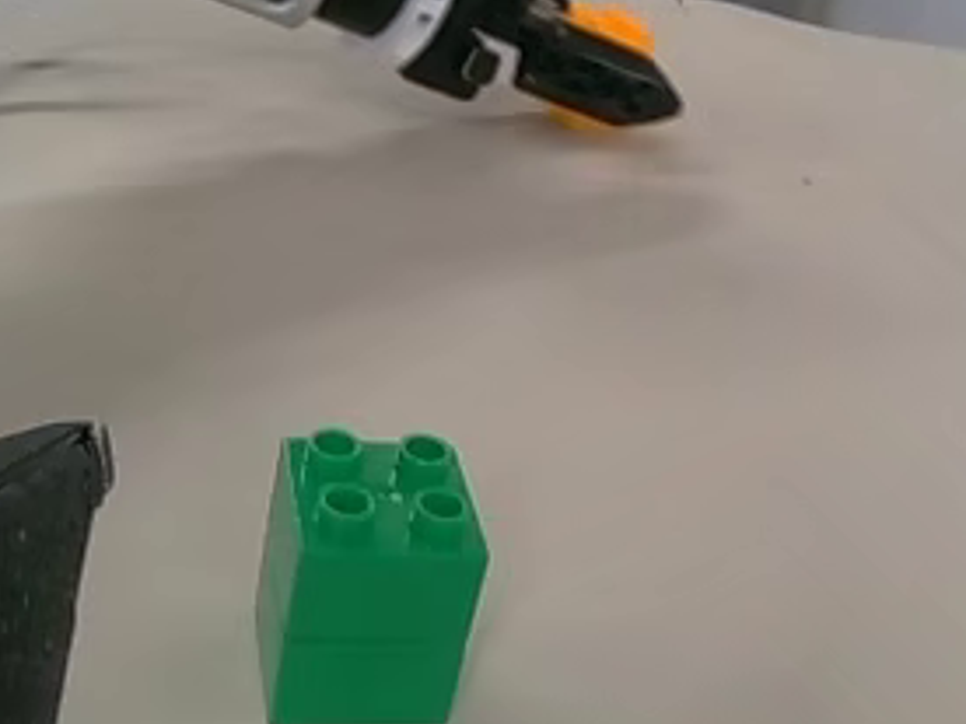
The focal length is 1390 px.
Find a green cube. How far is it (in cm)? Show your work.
Pixel: (376, 547)
Edge pixels: (371, 442), (371, 722)
Size in pixels = 722 - 442 = 280 px
Actual size ≈ 4.8 cm
Distance from the camera = focal length · actual size / size in pixels = 1390 · 4.8 / 280 = 23.8 cm
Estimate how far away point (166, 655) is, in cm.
24.5
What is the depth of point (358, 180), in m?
0.449
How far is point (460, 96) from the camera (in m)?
0.491
